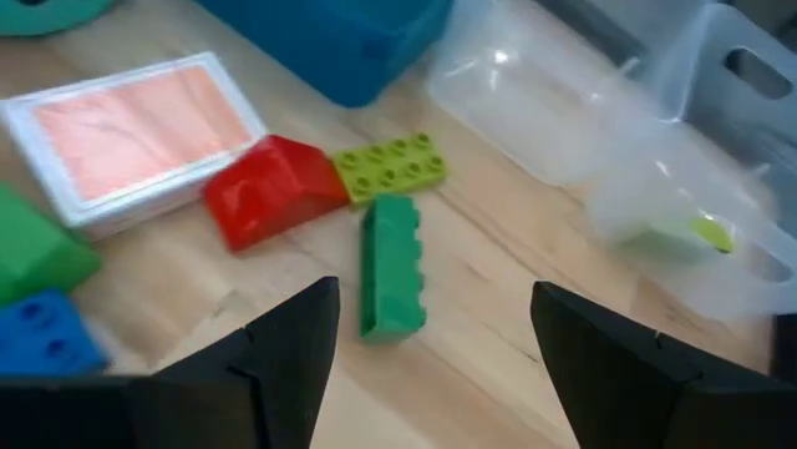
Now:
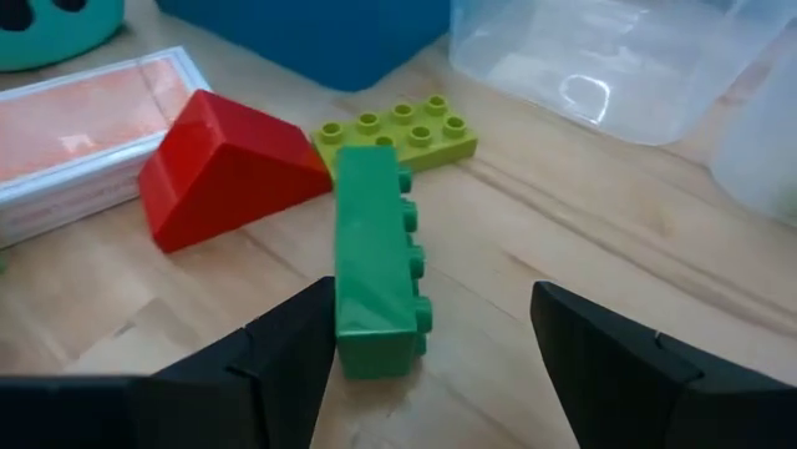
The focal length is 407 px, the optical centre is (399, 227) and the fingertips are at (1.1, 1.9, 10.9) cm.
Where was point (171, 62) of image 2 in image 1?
[206, 72]
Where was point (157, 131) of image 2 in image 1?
[218, 151]
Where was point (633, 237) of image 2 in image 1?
[535, 254]
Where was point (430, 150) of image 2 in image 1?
[418, 180]
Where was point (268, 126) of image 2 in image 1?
[315, 162]
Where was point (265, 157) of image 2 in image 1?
[320, 194]
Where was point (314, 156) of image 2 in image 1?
[339, 180]
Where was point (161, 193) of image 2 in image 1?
[235, 211]
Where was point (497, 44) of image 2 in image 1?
[468, 85]
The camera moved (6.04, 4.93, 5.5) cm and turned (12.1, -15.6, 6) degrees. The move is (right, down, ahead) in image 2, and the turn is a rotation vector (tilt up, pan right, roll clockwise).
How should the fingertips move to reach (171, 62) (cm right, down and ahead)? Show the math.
In image 1: (206, 72)
Lens distortion: small
Corrected for the turn = (206, 72) rotated by (-12.1, 15.6, -6) degrees = (326, 186)
Disparity in x = 326 - 171 = 155 px
Pixels from centre = 326 - 399 = -73 px
Depth = (focal length × move right - pixels from centre × move ahead) / disparity = (407 × 6.04 - (-73) × 5.5) / 155 = (2458.28 - (-401.5)) / 155 = 2859.78 / 155 = 18.5 cm
Right of the camera = (x - centre x) × depth / focal length = (171 - 399) × 18.5 / 407 = -10.4 cm
Down from the camera = (y - centre y) × depth / focal length = (62 - 227) × 18.5 / 407 = -7.5 cm
From the fingertips = (right, down, depth) - fingertips = (-10.4, -7.5, 18.5) - (1.1, 1.9, 10.9) = (-11.5, -9.4, 7.6) cm
Would closing now pinch that exact spot? no
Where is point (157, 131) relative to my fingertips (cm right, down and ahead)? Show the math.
In image 1: (218, 151)
Lens distortion: small
Corrected for the turn = (218, 151) rotated by (-12.1, 15.6, -6) degrees = (339, 253)
Disparity in x = 339 - 157 = 182 px
Pixels from centre = 339 - 399 = -60 px
Depth = (focal length × move right - pixels from centre × move ahead) / disparity = (407 × 6.04 - (-60) × 5.5) / 182 = (2458.28 - (-330)) / 182 = 2788.28 / 182 = 15.3 cm
Right of the camera = (x - centre x) × depth / focal length = (157 - 399) × 15.3 / 407 = -9.1 cm
Down from the camera = (y - centre y) × depth / focal length = (131 - 227) × 15.3 / 407 = -3.6 cm
From the fingertips = (right, down, depth) - fingertips = (-9.1, -3.6, 15.3) - (1.1, 1.9, 10.9) = (-10.2, -5.5, 4.4) cm
Would closing now pinch that exact spot? no
